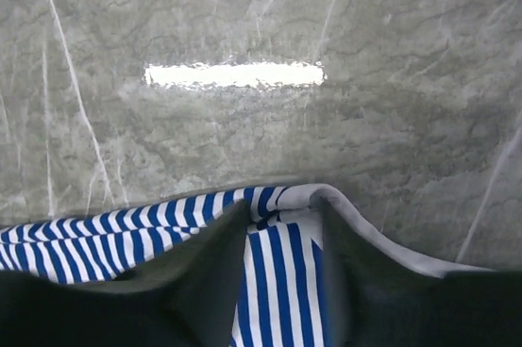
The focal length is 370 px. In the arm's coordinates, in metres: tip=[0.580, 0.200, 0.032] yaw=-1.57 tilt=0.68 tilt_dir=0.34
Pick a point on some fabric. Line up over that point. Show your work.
Fabric: pixel (281, 342)
Where the gripper would land: (285, 205)
Gap right in the picture ≈ -0.003 m
Gap up in the picture ≈ -0.070 m
Picture right, in the arm's axes = (cos(yaw), sin(yaw)) = (cos(-1.57), sin(-1.57)) = (0.001, -1.000)
Picture up, in the arm's axes = (-sin(yaw), cos(yaw)) = (1.000, 0.001)
Move = gap right × picture right + gap up × picture up = -0.003 × (0.001, -1.000) + (-0.070) × (1.000, 0.001) = (-0.070, 0.003) m
Target = tip + move = (0.580, 0.200) + (-0.070, 0.003) = (0.510, 0.203) m
Length of the move = √((-0.070)² + 0.003²) = 0.070 m
Lined up before moving (within 0.02 m)? 0.070 ≥ 0.02, so no
